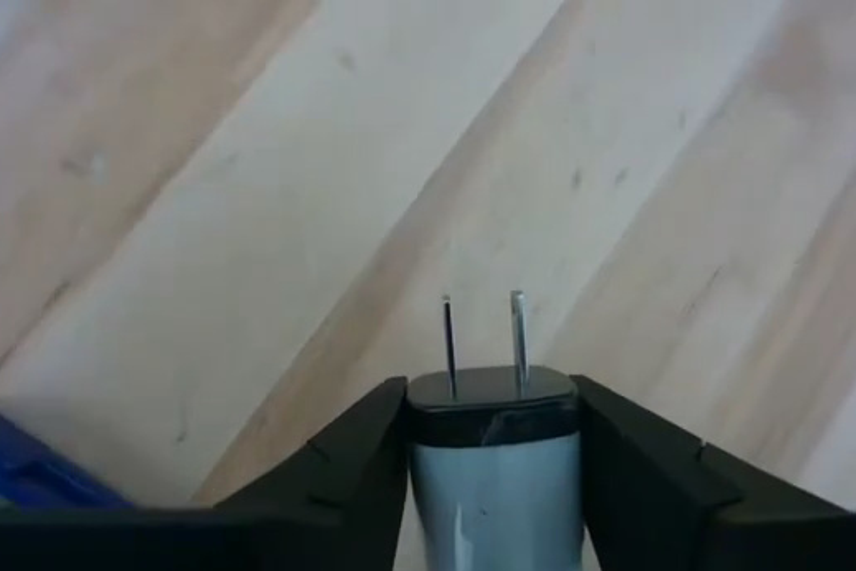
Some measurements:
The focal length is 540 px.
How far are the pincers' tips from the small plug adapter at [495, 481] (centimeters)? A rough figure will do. roughly 3 cm
